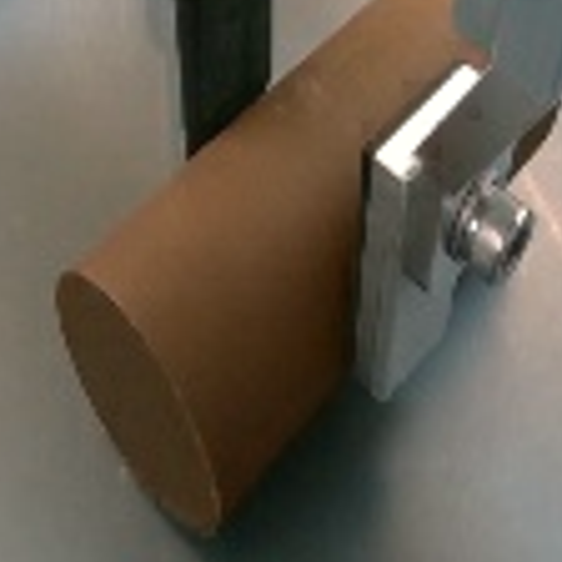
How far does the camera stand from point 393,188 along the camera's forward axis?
0.390 ft

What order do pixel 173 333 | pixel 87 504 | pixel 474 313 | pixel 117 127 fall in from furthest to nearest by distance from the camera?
pixel 117 127 > pixel 474 313 > pixel 87 504 > pixel 173 333

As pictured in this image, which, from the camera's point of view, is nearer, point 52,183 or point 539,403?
point 539,403

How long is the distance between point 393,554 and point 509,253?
0.048 metres

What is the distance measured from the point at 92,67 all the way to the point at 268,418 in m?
0.108

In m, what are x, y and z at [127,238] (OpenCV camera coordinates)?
(-0.026, -0.005, 0.135)

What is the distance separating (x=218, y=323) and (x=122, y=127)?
0.277 feet

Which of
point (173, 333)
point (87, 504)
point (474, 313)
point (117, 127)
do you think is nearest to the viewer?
point (173, 333)

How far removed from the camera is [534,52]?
110 mm

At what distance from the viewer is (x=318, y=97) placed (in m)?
0.151

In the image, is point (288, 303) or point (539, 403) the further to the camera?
point (539, 403)

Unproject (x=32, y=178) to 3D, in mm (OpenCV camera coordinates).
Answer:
(-60, -18, 191)

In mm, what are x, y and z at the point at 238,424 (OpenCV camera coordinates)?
(-7, 18, 131)

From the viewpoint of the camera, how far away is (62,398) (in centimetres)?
15.8

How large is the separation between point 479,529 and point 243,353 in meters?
0.053

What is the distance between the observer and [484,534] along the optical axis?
0.474 feet

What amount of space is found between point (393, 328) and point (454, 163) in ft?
0.085

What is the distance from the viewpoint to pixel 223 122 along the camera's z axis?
16.5 cm

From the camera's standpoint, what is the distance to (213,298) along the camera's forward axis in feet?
0.425

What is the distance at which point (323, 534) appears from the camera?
14.4 cm

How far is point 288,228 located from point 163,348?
2.8 centimetres

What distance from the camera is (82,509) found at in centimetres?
14.5
